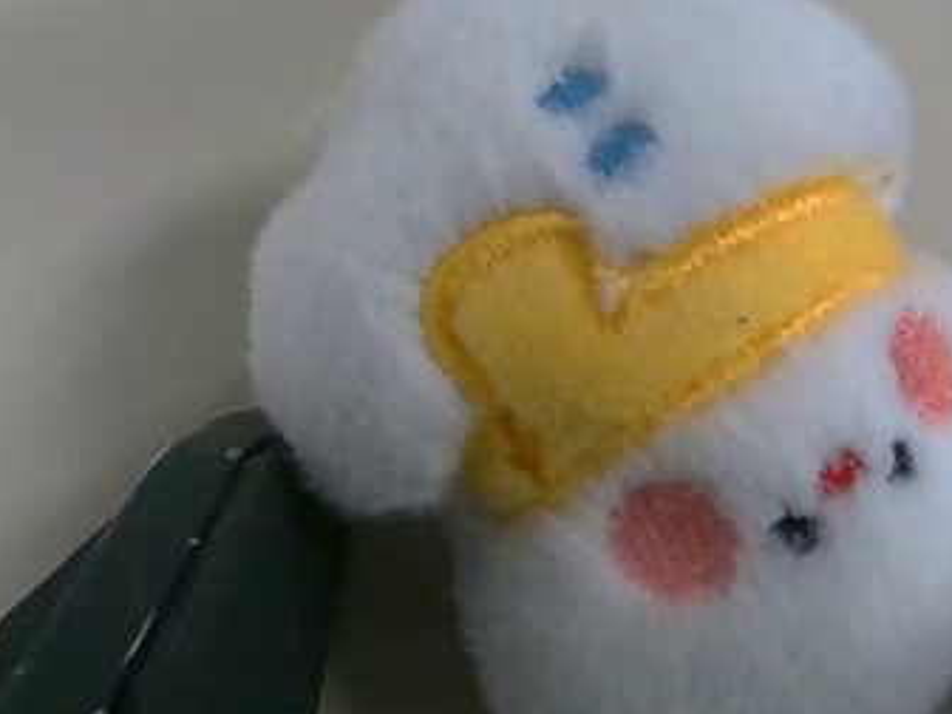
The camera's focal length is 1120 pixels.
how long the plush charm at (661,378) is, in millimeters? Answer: 68 mm
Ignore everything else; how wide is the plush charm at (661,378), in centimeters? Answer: 5 cm
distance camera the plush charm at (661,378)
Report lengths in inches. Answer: 3 in
